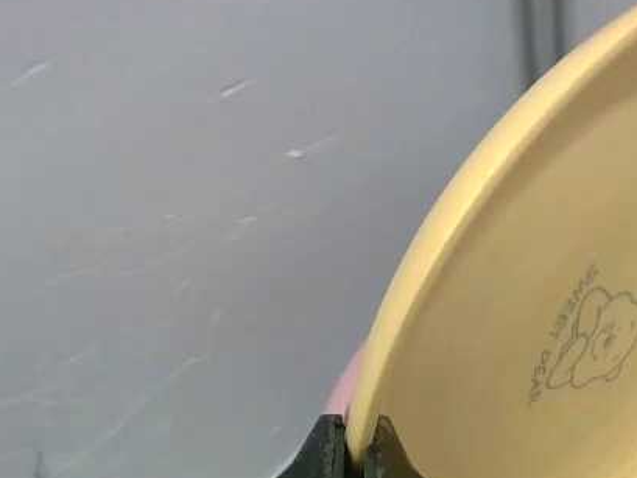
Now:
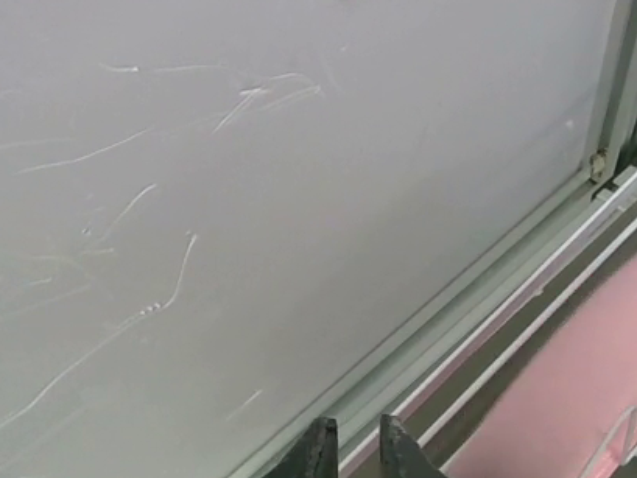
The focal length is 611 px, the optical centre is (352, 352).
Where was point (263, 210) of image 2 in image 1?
[264, 292]
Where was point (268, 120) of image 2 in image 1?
[260, 235]
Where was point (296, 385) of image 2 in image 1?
[309, 422]
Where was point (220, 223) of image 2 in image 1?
[235, 302]
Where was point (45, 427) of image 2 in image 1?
[127, 445]
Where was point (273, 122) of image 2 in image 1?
[263, 235]
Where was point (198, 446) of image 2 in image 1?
[235, 468]
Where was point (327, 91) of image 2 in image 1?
[298, 212]
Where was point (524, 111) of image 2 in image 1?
hidden
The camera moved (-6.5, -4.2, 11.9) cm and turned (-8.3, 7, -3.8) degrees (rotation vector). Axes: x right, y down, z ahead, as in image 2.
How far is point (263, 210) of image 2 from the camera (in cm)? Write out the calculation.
In image 1: (264, 292)
Lens distortion: small
Without the rotation = (264, 292) rotated by (8.3, -7, 3.8) degrees = (190, 189)
Shift in x = 190 − 263 = -73 px
Pixels from centre = 190 − 352 = -162 px
Depth = (focal length × move right − pixels from centre × move ahead) ÷ shift = (611 × (-6.5) − (-162) × 11.9) ÷ (-73) = (-3971.5 − (-1927.8)) ÷ (-73) = -2043.7 ÷ (-73) = 28.0 cm
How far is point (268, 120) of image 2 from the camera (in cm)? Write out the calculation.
In image 1: (260, 235)
Lens distortion: small
Without the rotation = (260, 235) rotated by (8.3, -7, 3.8) degrees = (188, 126)
Shift in x = 188 − 268 = -80 px
Pixels from centre = 188 − 352 = -164 px
Depth = (focal length × move right − pixels from centre × move ahead) ÷ shift = (611 × (-6.5) − (-164) × 11.9) ÷ (-80) = (-3971.5 − (-1951.6)) ÷ (-80) = -2019.9 ÷ (-80) = 25.2 cm
